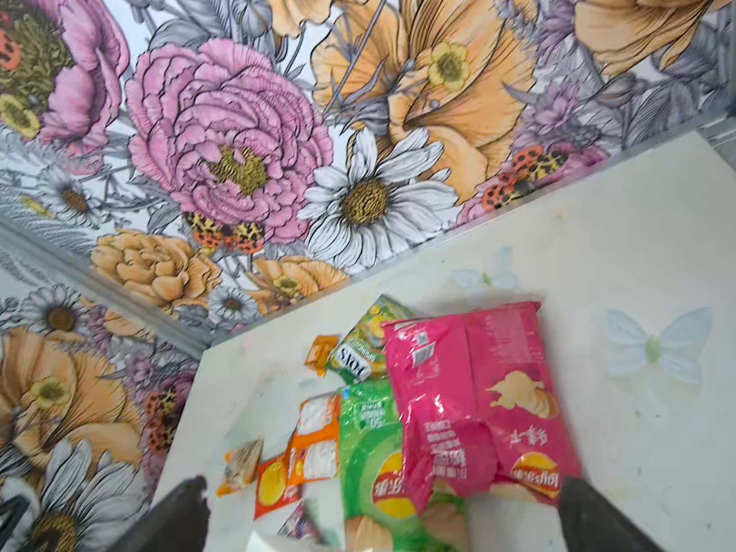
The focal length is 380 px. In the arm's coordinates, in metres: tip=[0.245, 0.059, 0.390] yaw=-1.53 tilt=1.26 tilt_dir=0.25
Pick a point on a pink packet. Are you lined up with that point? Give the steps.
Pink packet: pixel (477, 405)
Going straight down, the gripper lands: below the image
Error right in the image ≈ -0.063 m
Error up in the image ≈ 0.158 m
Image right, in the arm's axes = (cos(yaw), sin(yaw)) = (cos(-1.53), sin(-1.53)) = (0.041, -0.999)
Image up, in the arm's axes = (-sin(yaw), cos(yaw)) = (0.999, 0.041)
Move = error right × image right + error up × image up = -0.063 × (0.041, -0.999) + 0.158 × (0.999, 0.041) = (0.155, 0.069) m
New position = tip + move = (0.245, 0.059) + (0.155, 0.069) = (0.400, 0.128) m
Distance to move = √(0.155² + 0.069²) = 0.170 m
Lined up (within 0.02 m)? 0.170 ≥ 0.02, so no
